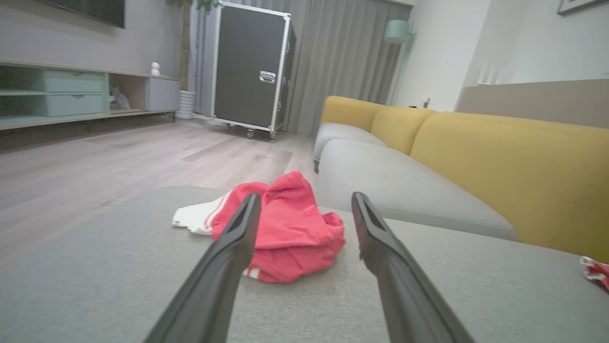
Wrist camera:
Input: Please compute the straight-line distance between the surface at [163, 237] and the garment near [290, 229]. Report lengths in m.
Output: Around 0.17 m.
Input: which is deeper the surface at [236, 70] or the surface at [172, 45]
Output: The surface at [172, 45].
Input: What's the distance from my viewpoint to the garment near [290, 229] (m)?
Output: Around 0.27 m.
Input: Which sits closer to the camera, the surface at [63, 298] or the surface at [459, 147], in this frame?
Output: The surface at [63, 298].
